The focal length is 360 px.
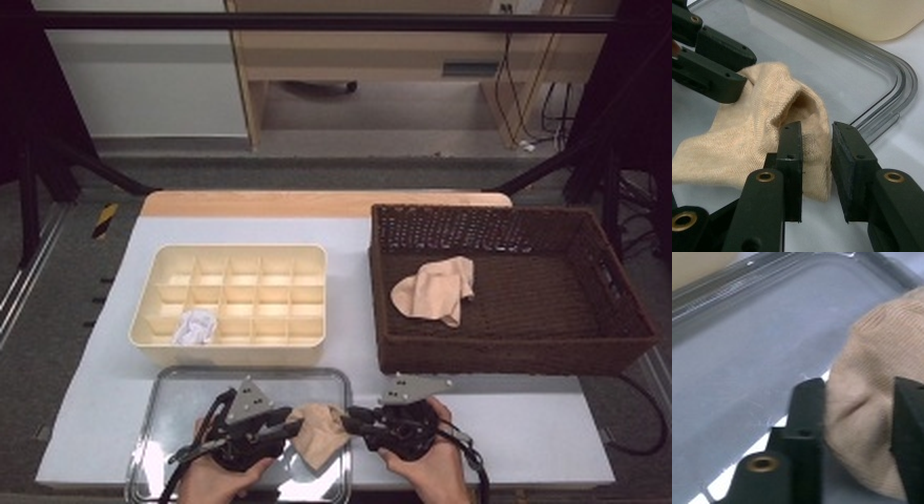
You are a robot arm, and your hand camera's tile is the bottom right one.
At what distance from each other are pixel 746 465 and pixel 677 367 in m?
0.077

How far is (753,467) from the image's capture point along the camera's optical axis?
0.224 feet

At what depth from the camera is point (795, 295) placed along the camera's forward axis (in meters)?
0.159

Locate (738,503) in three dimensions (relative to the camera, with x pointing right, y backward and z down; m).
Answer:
(-0.010, -0.060, 0.021)

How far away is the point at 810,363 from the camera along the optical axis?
5.51 inches

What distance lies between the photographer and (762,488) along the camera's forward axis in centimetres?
6.2

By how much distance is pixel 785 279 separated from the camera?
163 mm

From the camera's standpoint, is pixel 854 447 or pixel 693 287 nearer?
pixel 854 447

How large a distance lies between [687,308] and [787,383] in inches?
2.07

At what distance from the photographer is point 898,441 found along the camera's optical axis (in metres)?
0.086

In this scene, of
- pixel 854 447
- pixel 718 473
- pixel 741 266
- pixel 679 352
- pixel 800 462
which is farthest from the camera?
pixel 741 266

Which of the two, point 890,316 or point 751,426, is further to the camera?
point 751,426

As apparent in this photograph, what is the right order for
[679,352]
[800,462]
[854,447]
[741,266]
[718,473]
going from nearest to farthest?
[800,462] < [854,447] < [718,473] < [679,352] < [741,266]

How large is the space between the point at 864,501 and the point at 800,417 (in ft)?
0.162

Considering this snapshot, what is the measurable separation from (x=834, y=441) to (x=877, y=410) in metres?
0.014

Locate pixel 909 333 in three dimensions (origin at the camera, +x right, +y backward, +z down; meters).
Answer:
(0.032, -0.098, -0.013)

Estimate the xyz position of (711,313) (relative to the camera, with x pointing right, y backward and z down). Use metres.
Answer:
(-0.035, -0.149, -0.026)

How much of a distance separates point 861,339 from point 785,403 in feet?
0.139

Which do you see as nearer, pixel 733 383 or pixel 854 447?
pixel 854 447

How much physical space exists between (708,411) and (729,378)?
0.015 m

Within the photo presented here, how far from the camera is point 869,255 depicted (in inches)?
6.79

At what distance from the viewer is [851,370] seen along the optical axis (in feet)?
0.327

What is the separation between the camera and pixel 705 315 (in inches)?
5.83
